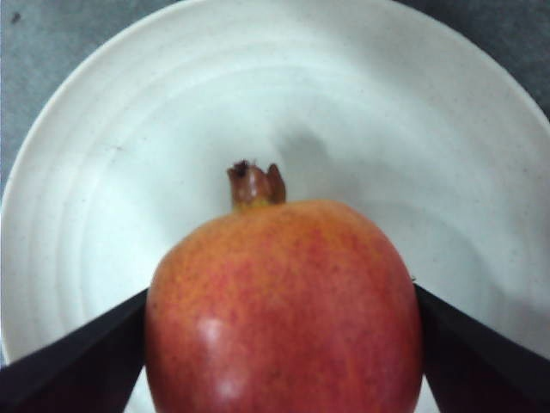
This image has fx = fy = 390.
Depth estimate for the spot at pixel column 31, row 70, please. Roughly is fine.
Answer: 15 centimeters
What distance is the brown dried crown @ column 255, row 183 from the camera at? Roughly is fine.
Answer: 10 centimeters
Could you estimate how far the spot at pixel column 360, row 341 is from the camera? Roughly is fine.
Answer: 8 centimeters
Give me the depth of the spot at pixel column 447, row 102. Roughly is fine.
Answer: 13 centimeters
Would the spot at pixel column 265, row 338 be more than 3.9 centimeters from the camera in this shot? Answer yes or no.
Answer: Yes
